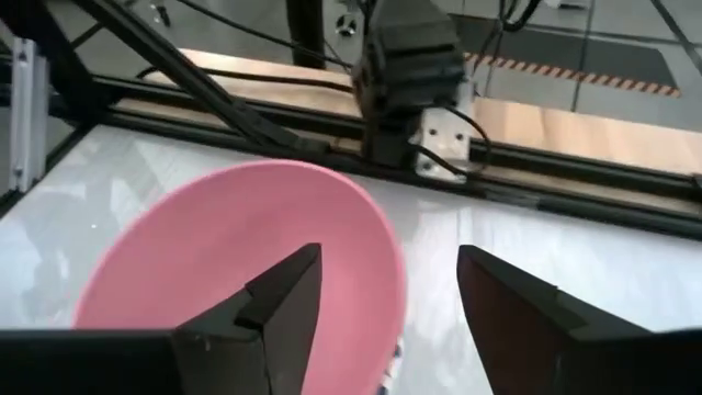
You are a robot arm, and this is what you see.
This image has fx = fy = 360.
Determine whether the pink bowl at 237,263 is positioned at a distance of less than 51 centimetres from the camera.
Yes.
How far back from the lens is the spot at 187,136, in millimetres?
I'd say 407 millimetres.
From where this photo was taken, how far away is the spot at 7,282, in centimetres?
It's roughly 30.9 centimetres from the lens.
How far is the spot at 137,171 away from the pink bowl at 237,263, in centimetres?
About 23.7 centimetres apart.
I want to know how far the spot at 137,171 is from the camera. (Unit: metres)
Roughly 0.385 metres from the viewpoint.
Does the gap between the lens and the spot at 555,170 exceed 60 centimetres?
No.
